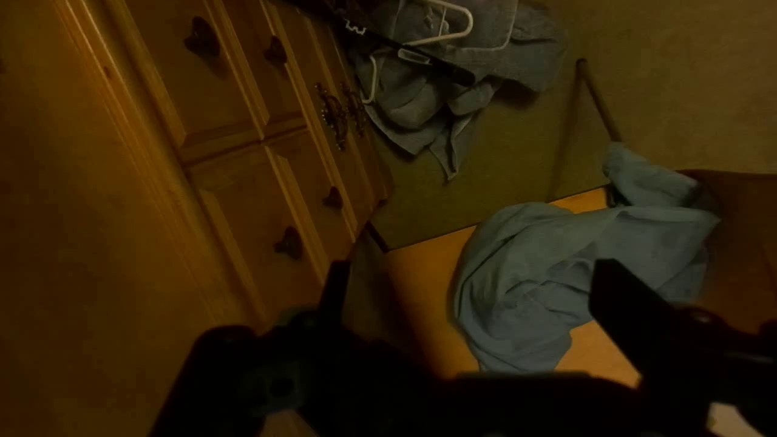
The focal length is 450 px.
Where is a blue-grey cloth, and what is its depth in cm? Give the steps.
Location: (535, 286)
Endpoints: (461, 333), (696, 198)
Apparent size = sqrt((696 - 461)**2 + (333 - 198)**2) = 271 px
True size ~ 34.1 cm
Distance = focal length * true size / apparent size = 450 * 34.1 / 271 = 56.6 cm
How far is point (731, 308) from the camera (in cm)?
55.2
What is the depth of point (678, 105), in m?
0.914
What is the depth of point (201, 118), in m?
0.341
